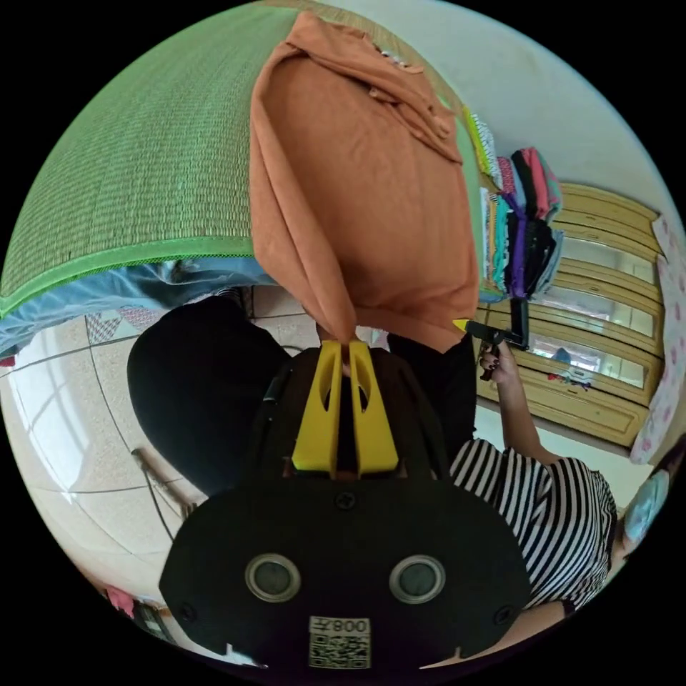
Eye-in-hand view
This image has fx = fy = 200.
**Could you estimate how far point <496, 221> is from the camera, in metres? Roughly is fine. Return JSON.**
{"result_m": 0.57}

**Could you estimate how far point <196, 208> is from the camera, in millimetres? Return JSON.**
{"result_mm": 119}

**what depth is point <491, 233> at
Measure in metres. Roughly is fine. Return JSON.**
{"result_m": 0.60}

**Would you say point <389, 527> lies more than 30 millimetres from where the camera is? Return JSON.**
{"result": true}

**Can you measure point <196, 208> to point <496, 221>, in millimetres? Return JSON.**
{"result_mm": 958}

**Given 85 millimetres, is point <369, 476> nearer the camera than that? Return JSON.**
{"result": true}

